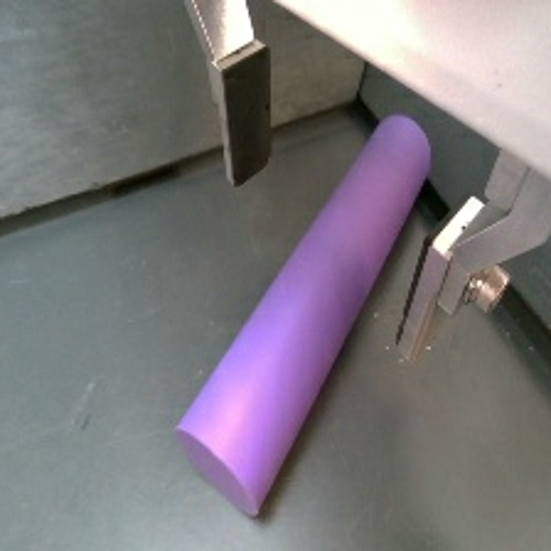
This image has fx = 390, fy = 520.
Prompt: Set the gripper width for the purple cylinder: how wide is it? [cm] Round it.
Response: 3 centimetres.

Prompt: From this vantage point, how far off is the purple cylinder? [cm] Round it.
Response: 11 centimetres.

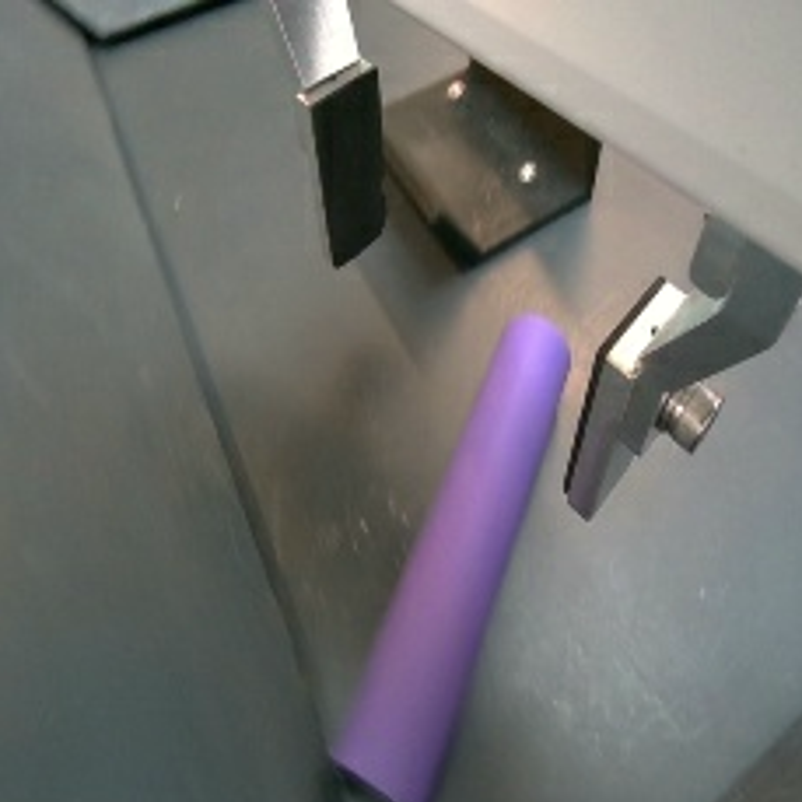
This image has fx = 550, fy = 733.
Prompt: From this vantage point, how far off is the purple cylinder? [cm] Round it.
Response: 16 centimetres.

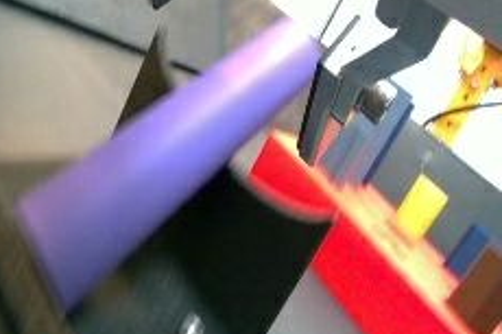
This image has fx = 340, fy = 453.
Prompt: From this vantage point, how far off is the purple cylinder? [cm] Round it.
Response: 11 centimetres.

